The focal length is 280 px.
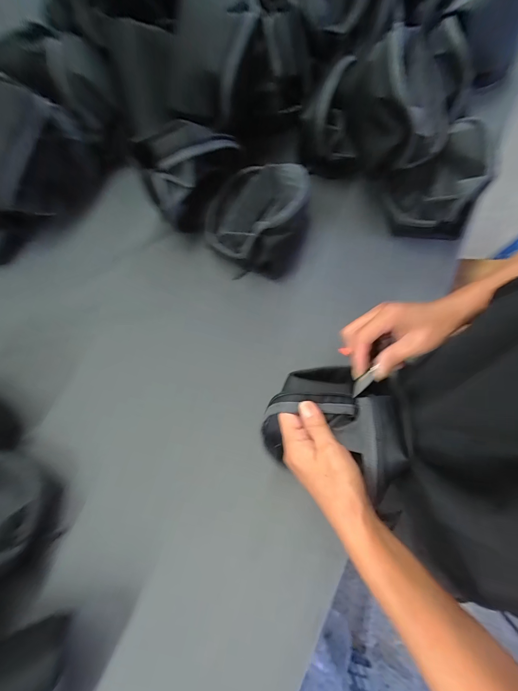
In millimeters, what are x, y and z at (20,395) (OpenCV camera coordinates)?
(-385, 81, 457)

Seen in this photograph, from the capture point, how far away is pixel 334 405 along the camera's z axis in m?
0.28

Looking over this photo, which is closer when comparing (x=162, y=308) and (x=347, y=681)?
(x=162, y=308)

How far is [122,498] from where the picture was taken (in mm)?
451

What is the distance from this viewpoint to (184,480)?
0.48 meters

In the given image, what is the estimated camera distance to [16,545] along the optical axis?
351mm

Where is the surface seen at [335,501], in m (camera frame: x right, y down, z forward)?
(0.062, 0.126, 0.229)

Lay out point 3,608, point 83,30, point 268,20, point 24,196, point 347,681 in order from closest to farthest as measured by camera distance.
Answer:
point 3,608 → point 268,20 → point 24,196 → point 83,30 → point 347,681

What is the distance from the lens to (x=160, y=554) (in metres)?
0.43

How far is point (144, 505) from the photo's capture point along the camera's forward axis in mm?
453

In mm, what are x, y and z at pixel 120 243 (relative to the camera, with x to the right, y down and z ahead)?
(-232, -171, 473)

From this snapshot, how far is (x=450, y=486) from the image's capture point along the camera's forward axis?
22.8 centimetres

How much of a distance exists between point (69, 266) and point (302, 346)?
16.41 inches

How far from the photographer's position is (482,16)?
0.43 metres

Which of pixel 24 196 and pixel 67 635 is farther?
pixel 24 196

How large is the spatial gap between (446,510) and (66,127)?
72.6 centimetres

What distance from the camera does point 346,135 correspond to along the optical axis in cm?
44.1

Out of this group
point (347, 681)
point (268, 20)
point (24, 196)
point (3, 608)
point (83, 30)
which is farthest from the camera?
point (347, 681)

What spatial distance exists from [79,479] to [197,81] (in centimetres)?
62.8

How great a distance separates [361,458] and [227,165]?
1.583 ft

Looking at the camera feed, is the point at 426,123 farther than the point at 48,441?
No

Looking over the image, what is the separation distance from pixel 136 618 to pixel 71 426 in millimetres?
293

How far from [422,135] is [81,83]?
21.34 inches
